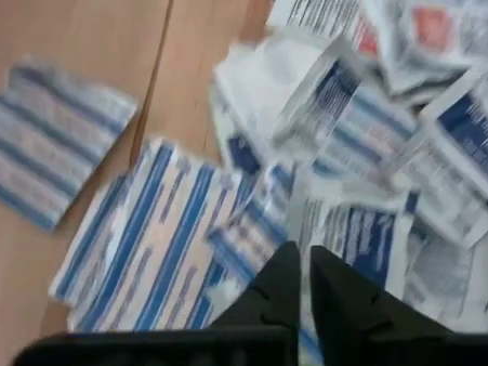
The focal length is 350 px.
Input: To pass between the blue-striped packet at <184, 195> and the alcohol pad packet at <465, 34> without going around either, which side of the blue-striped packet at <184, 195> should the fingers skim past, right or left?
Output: right
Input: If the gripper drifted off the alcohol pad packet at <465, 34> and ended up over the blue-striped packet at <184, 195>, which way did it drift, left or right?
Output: left
